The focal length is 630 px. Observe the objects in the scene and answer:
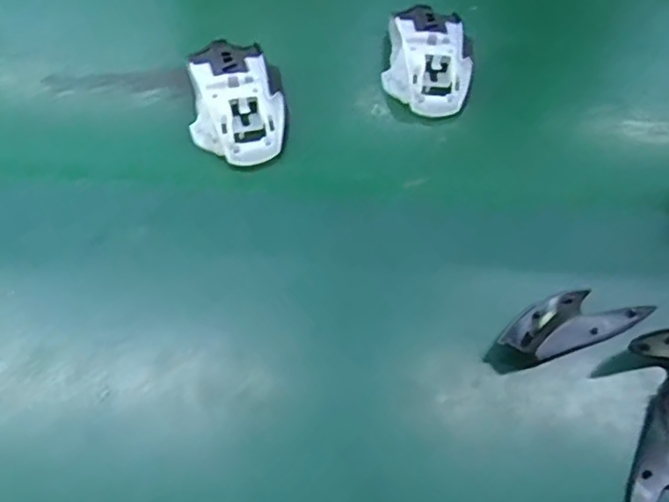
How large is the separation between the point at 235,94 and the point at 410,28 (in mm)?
148

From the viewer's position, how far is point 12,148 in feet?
1.408

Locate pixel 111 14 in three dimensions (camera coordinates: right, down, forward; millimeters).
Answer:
(-265, -281, 739)

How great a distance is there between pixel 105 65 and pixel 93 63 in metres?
0.017

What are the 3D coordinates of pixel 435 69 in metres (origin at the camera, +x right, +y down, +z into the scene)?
(0.076, -0.138, 0.479)

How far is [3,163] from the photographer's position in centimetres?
42.1

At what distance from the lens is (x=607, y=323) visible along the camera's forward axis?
0.395 meters

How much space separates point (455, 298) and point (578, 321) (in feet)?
0.410

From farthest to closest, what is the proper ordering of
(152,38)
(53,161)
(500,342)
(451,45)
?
(152,38) > (451,45) > (53,161) > (500,342)

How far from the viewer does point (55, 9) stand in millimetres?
741

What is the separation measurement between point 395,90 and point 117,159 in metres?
0.211

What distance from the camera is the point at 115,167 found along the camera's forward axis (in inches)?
16.75

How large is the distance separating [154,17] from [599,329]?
0.599 metres

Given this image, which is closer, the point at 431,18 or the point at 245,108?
the point at 245,108

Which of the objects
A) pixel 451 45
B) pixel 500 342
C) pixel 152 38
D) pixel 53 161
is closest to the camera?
pixel 500 342

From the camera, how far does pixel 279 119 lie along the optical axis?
1.443 ft

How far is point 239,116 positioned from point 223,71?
33mm

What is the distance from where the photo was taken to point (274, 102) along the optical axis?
44.0cm

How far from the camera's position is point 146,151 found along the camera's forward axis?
0.437 m

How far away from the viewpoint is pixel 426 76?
0.477 metres

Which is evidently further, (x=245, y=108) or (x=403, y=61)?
(x=403, y=61)

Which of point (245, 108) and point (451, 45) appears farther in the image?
point (451, 45)

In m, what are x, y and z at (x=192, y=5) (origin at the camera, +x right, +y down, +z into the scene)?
(-0.168, -0.291, 0.741)
